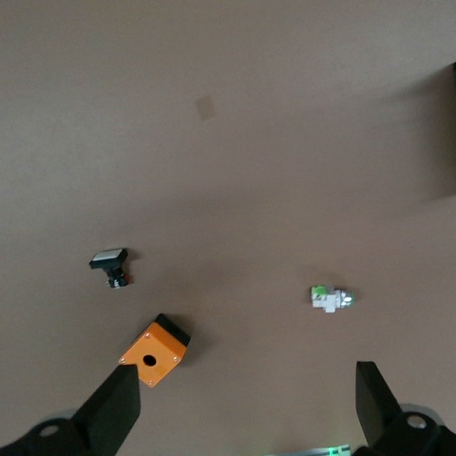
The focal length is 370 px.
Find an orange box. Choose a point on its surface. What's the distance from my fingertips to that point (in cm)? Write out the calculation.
Where the fingertips would meet: at (249, 371), depth ≈ 16.4 cm
Orange box: at (157, 351), depth ≈ 58.1 cm
Forward = object depth - fingertip depth = 58.1 - 16.4 = 41.7 cm
Right of the fingertips ≈ -17.3 cm
Down from the fingertips ≈ 12.7 cm
Distance = sqrt(forward^2 + right^2 + down^2) = sqrt(41.7^2 + (-17.3)^2 + 12.7^2) = 46.9 cm
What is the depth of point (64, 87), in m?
0.530
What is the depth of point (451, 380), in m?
0.648
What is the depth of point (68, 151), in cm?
55.7
